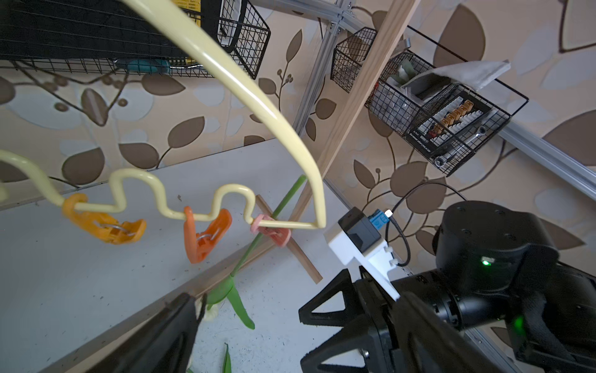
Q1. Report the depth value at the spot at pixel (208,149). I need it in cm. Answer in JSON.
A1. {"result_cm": 65.8}

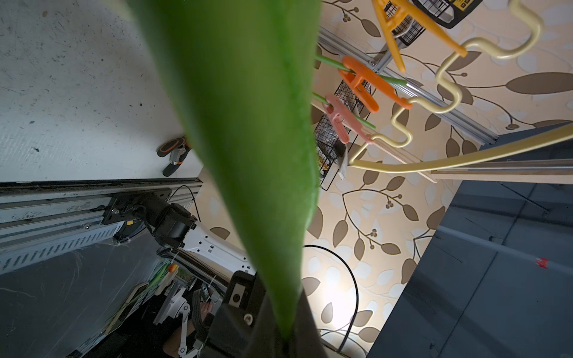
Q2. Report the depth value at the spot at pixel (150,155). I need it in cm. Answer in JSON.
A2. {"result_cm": 45.9}

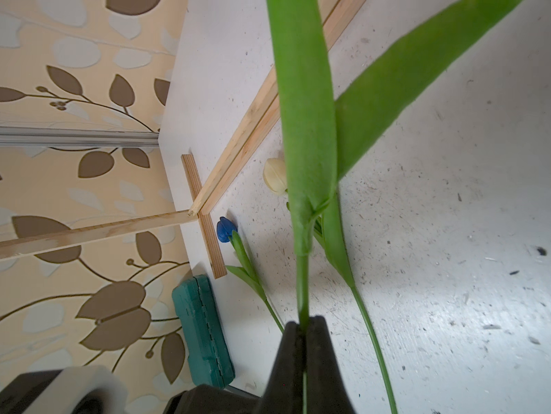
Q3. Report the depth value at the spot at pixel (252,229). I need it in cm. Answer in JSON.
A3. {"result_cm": 39.1}

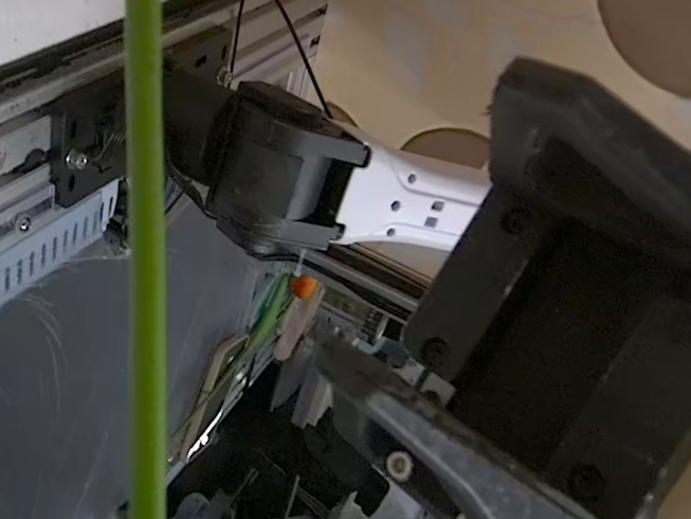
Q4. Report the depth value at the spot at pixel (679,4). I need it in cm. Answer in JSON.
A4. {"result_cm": 65.7}

